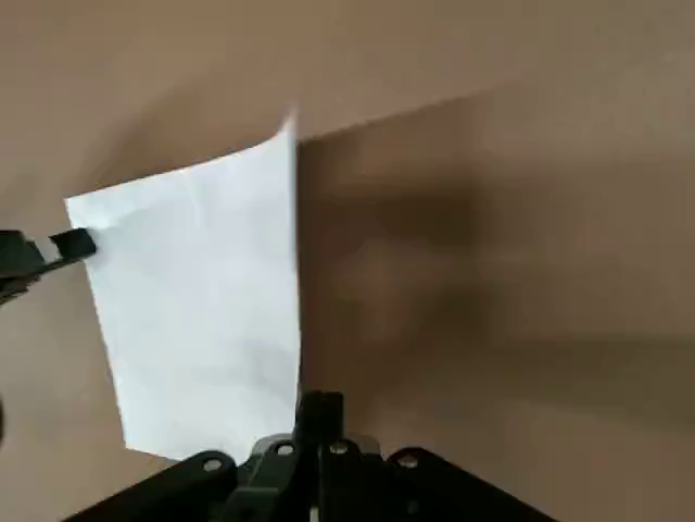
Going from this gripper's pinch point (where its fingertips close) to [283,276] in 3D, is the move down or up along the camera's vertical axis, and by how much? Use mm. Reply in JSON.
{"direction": "up", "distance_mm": 47}

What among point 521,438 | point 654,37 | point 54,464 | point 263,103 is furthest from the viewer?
point 54,464

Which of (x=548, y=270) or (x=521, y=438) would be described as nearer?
(x=548, y=270)

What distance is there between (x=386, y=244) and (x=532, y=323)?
0.234 feet

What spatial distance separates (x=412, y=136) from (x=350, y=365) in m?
0.12

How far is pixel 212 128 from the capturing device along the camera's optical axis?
0.24 metres

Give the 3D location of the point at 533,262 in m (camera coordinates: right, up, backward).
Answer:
(0.073, 0.000, -0.166)

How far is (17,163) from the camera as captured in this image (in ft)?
1.13

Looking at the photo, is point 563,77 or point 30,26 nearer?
point 563,77

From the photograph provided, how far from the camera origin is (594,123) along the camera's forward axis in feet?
0.48

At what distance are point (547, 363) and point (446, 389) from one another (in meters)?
0.05

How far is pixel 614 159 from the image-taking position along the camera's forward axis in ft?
0.47

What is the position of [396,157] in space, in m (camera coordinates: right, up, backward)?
(0.021, 0.046, -0.185)

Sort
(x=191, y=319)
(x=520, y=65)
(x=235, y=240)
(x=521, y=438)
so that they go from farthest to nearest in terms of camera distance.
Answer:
(x=191, y=319) > (x=235, y=240) > (x=521, y=438) > (x=520, y=65)

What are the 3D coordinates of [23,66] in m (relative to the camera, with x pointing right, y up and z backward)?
(-0.242, 0.145, -0.311)

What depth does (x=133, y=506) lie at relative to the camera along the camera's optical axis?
8.8 cm

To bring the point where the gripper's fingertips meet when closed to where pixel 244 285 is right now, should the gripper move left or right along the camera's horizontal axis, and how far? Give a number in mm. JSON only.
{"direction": "left", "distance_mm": 52}

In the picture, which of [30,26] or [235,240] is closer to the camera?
[235,240]

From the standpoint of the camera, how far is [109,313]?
32.2cm

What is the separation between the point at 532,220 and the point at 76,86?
30.7cm

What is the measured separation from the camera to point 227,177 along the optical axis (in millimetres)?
234

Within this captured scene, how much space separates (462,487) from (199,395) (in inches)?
9.49

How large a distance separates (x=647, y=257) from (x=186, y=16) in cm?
24.8

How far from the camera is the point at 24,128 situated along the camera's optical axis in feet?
1.08

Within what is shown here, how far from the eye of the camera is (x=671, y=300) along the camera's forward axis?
146 mm

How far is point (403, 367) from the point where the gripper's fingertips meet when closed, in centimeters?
6.2

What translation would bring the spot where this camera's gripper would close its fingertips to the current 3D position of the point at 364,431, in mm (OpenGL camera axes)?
(17, -37, -72)
